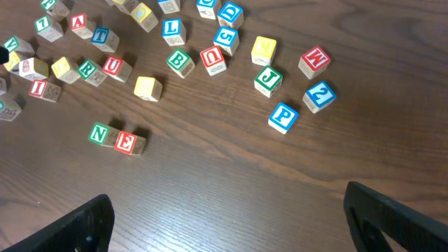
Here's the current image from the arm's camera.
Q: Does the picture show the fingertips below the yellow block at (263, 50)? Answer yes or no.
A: Yes
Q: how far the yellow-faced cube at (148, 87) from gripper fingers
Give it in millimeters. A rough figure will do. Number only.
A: 297
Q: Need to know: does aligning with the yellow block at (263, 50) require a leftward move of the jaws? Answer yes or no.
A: No
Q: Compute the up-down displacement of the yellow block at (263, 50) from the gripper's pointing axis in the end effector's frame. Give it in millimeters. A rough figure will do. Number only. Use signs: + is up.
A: +33
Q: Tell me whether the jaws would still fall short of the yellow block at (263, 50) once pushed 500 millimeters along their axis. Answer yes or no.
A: No
